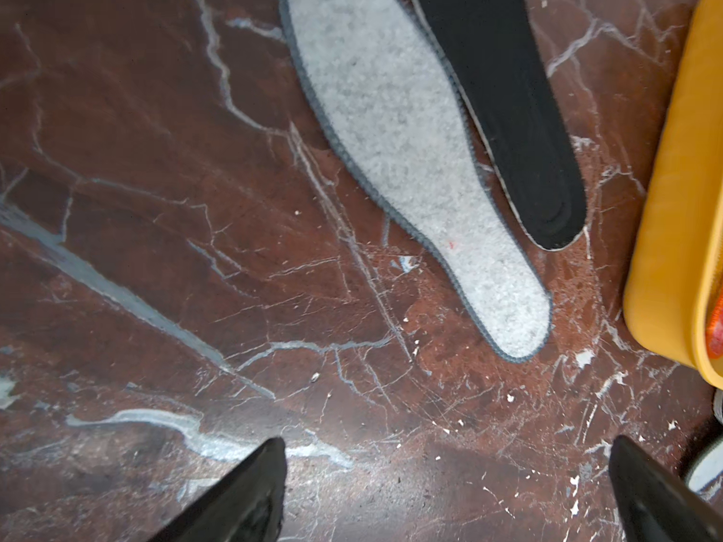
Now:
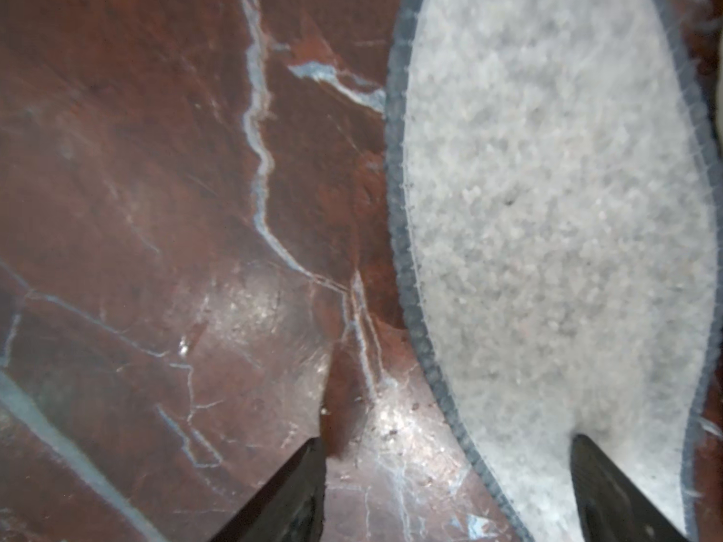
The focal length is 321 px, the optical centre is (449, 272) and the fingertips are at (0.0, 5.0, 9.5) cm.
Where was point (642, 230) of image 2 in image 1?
[413, 70]
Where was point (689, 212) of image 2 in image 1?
[427, 58]
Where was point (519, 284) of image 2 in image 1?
[372, 101]
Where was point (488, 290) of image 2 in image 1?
[360, 108]
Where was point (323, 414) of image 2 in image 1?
[297, 214]
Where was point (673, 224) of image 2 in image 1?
[423, 65]
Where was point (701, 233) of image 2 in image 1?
[434, 65]
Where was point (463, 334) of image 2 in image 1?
[357, 136]
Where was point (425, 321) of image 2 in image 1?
[336, 133]
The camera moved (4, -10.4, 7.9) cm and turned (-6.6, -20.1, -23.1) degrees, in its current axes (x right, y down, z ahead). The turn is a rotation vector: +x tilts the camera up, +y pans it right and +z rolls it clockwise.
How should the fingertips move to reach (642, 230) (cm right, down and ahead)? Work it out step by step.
Match in image 1: (413, 70)
Lens distortion: small, but non-square pixels can throw off triangulation
Depth ≈ 7.7 cm
Right of the camera = (x − centre x) × depth ÷ focal length = (642 − 449) × 7.7 ÷ 321 = 4.6 cm
Down from the camera = (y − centre y) × depth ÷ focal length = (230 − 272) × 7.7 ÷ 321 = -1.0 cm
Offset = (right, down, depth) − fingertips = (4.6, -1.0, 7.7) − (0.0, 5.0, 9.5) = (4.6, -6.0, -1.8) cm
Would closing now pinch that exact spot? no
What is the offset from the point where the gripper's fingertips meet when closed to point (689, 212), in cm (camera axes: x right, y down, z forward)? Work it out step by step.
Match in image 1: (427, 58)
Lens distortion: small, but non-square pixels can throw off triangulation
Depth ≈ 7.6 cm
Right of the camera = (x − centre x) × depth ÷ focal length = (689 − 449) × 7.6 ÷ 321 = 5.7 cm
Down from the camera = (y − centre y) × depth ÷ focal length = (212 − 272) × 7.6 ÷ 321 = -1.4 cm
Offset = (right, down, depth) − fingertips = (5.7, -1.4, 7.6) − (0.0, 5.0, 9.5) = (5.7, -6.4, -1.9) cm
Would closing now pinch that exact spot? no
